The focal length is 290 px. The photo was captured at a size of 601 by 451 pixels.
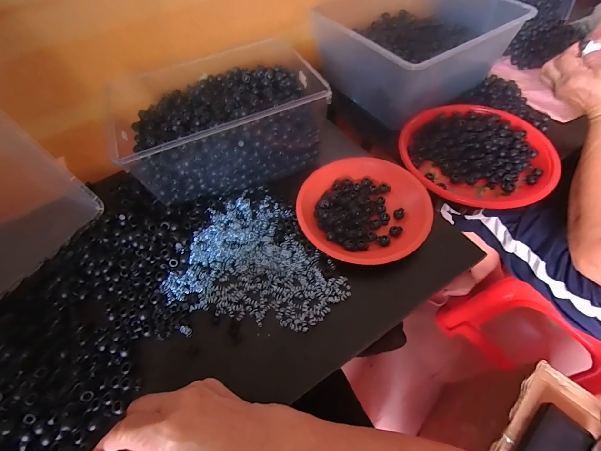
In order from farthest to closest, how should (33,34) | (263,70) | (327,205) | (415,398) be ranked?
(415,398) → (33,34) → (263,70) → (327,205)

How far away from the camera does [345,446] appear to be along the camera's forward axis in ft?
0.762

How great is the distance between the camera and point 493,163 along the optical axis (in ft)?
1.569

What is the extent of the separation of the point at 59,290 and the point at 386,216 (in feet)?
1.601

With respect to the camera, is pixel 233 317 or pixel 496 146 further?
pixel 496 146

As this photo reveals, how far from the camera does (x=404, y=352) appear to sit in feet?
3.184

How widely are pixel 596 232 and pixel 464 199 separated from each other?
188mm

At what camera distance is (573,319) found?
22.61 inches

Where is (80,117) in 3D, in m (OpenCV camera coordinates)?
(-0.604, -0.296, 0.787)

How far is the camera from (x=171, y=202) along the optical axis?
1.471ft

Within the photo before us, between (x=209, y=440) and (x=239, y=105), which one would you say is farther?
(x=239, y=105)

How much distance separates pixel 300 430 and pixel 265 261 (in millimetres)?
213

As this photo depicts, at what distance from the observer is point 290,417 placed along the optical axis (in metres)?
0.249

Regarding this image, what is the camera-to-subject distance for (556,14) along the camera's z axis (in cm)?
69.4

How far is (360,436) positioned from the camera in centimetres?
24.4

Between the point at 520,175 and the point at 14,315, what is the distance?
0.781m

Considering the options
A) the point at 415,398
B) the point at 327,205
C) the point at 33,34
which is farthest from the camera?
the point at 415,398

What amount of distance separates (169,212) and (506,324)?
1.354 metres

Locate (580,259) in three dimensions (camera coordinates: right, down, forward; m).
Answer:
(0.443, 0.054, 0.456)

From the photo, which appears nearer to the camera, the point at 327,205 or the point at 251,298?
the point at 251,298

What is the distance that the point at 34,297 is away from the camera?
403mm

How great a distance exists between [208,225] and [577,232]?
1.891 feet

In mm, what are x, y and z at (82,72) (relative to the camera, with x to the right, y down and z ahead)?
(-560, -394, 737)
